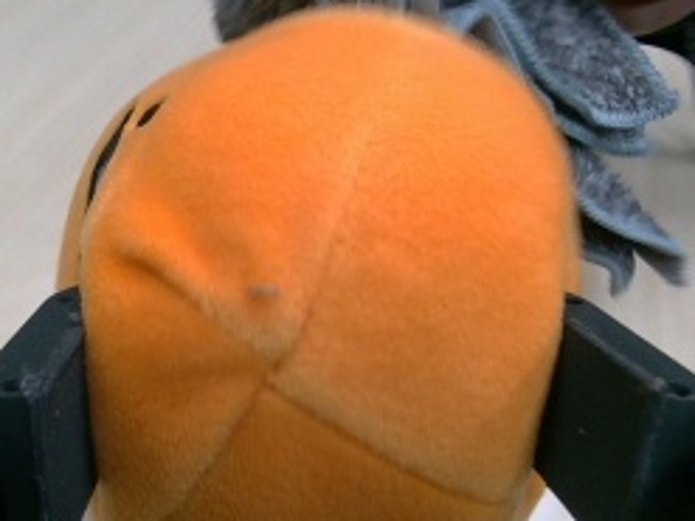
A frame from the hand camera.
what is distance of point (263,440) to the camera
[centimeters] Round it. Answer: About 7 cm from the camera.
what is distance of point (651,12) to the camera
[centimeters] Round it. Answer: About 23 cm from the camera.
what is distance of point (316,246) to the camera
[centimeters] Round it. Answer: About 7 cm from the camera.
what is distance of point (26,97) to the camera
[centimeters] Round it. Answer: About 30 cm from the camera.
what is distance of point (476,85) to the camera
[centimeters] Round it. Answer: About 8 cm from the camera.
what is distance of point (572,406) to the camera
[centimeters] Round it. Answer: About 8 cm from the camera.
